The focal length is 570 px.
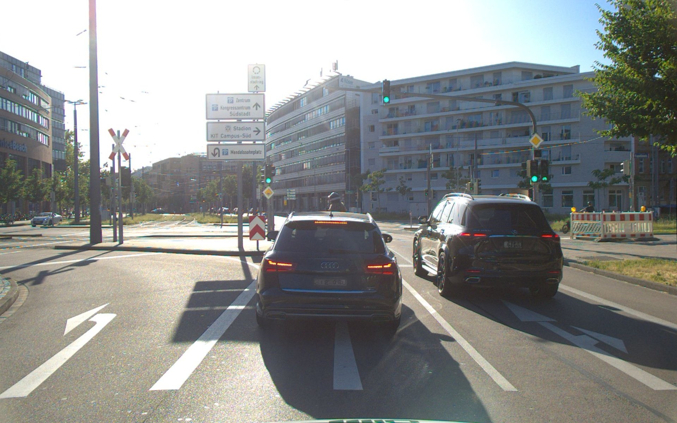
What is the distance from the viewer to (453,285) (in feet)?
32.1

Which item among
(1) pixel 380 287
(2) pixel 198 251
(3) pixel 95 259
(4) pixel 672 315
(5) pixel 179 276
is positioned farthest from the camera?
(2) pixel 198 251

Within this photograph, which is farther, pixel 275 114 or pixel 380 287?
pixel 275 114

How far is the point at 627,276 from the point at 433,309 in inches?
240

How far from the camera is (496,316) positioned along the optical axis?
8281mm

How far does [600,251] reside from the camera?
1743cm

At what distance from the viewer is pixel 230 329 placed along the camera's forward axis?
7.19 meters

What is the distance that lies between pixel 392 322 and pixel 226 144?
13.5 metres

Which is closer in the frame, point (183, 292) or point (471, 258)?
point (471, 258)

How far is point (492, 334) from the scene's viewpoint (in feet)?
23.1

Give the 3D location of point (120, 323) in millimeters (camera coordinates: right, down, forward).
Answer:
(-3125, 1527, 7942)

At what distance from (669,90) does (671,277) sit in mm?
3597

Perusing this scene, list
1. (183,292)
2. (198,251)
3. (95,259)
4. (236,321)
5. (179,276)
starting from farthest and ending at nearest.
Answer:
(198,251) > (95,259) > (179,276) > (183,292) > (236,321)

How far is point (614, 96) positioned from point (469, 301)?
23.0 feet

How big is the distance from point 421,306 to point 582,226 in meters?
17.1

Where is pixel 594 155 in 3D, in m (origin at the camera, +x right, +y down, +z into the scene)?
(34.20, -6.80, 77.79)

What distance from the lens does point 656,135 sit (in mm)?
11847

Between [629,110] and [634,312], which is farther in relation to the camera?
[629,110]

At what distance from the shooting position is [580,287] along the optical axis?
36.5 feet

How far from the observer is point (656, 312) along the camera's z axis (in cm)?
877

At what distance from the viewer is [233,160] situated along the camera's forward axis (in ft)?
63.1

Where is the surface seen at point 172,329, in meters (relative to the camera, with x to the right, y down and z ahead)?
(-2.17, 1.46, 7.23)

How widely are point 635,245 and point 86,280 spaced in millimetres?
17045
